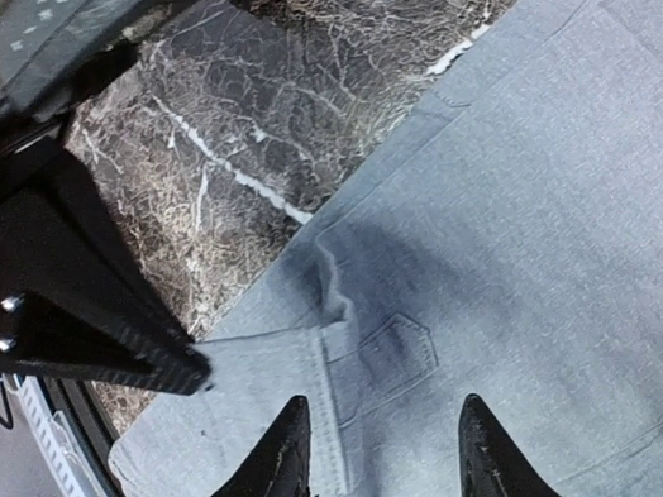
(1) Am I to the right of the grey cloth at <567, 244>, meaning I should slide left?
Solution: No.
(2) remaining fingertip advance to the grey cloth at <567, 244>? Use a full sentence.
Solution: Measured along the approach axis, the fingertips are short of the grey cloth at <567, 244> by 7.1 cm.
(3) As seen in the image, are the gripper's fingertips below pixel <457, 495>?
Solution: No.
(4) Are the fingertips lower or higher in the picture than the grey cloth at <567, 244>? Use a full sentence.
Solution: In the picture, the fingertips appear lower than the grey cloth at <567, 244>.
